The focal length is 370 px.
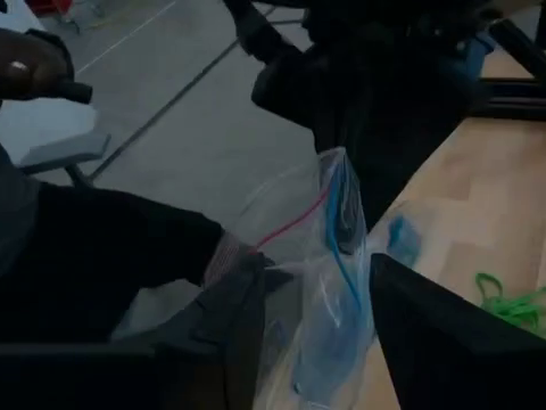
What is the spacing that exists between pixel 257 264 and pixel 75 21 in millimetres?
4805

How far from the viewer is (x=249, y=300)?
7.8cm

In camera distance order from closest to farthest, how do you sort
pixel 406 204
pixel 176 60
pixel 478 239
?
pixel 478 239 → pixel 406 204 → pixel 176 60

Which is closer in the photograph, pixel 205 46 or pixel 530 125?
pixel 530 125

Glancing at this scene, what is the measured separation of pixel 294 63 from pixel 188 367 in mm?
185

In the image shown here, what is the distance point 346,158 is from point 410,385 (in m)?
0.083

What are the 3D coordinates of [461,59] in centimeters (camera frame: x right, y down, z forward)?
(6.6, -5.1, 12.7)

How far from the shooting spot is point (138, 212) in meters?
0.751

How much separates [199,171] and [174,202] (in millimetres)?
206

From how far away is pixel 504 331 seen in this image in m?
0.060

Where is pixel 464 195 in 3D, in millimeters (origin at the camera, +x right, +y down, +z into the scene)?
(236, -12, 450)

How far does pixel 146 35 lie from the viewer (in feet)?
11.893

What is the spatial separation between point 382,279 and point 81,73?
12.935 ft

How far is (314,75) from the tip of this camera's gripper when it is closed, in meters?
0.091

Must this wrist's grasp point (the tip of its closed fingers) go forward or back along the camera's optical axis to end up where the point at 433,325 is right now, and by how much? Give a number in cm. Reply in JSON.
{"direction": "back", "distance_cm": 4.4}

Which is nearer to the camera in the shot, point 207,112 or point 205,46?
point 207,112

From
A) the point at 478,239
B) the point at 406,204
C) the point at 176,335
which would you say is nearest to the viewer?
the point at 176,335

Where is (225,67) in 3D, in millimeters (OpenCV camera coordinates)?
(-326, -947, 2558)

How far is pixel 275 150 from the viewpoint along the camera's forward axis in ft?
5.746

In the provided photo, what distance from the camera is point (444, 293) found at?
0.076m

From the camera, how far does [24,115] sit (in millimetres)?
1995

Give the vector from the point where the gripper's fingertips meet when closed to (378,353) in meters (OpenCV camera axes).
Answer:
(0.091, 0.127, 0.250)

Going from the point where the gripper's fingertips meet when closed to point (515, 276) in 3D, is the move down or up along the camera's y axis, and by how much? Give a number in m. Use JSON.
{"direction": "down", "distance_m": 0.053}

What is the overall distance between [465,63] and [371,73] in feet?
0.111

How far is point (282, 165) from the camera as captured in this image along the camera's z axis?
1.668 m

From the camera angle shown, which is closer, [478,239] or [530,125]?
[478,239]

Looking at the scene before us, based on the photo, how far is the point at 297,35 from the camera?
2.593 m
